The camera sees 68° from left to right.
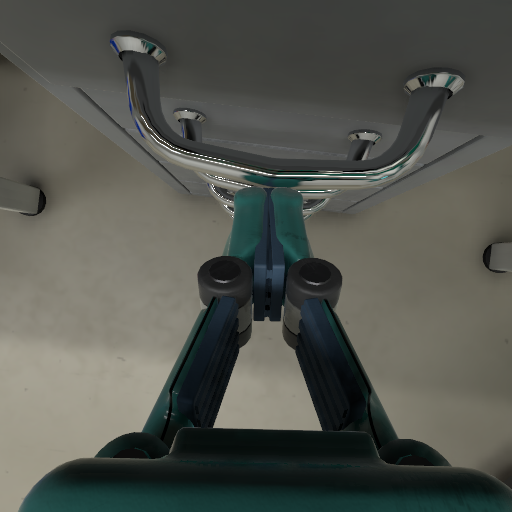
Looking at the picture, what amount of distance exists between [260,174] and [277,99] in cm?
5.7

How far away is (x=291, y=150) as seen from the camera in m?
0.29

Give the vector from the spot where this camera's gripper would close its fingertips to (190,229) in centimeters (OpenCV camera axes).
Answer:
(-10.8, -3.5, 46.1)

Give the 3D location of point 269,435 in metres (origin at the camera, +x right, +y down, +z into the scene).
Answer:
(0.002, 0.029, 0.061)

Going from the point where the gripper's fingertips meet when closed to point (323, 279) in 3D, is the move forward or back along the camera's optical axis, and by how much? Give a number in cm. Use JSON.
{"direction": "back", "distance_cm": 3.7}

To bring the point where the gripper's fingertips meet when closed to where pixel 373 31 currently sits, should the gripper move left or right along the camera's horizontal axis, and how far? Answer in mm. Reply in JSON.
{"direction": "right", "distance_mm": 31}

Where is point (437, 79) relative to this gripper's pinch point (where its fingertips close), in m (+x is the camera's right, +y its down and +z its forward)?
(0.059, -0.054, -0.004)

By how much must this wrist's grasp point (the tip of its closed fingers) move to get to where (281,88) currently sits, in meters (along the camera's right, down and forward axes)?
(0.007, -0.064, 0.025)

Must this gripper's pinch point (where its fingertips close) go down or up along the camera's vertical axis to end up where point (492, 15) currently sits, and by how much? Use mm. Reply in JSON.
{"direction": "up", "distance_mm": 57}

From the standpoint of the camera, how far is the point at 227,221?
1.959 feet

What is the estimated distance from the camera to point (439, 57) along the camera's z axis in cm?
12.4

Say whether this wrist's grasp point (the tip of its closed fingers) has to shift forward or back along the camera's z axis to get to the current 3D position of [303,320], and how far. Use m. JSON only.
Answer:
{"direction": "back", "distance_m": 0.040}

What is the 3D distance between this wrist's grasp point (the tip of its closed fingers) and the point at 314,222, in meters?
0.47

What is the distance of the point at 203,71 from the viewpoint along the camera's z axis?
154mm

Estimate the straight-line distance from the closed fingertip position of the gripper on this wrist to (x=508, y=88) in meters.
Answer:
0.10

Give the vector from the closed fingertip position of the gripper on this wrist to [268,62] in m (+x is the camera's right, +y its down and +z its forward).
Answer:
(0.000, -0.065, 0.005)

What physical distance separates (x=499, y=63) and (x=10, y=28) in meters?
0.17

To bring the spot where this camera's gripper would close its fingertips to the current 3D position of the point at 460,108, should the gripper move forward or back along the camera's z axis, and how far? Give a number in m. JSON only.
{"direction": "forward", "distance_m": 0.023}

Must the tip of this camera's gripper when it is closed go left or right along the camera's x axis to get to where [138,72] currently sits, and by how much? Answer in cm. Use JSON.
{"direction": "left", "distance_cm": 4.6}

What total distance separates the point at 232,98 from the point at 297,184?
6.8cm
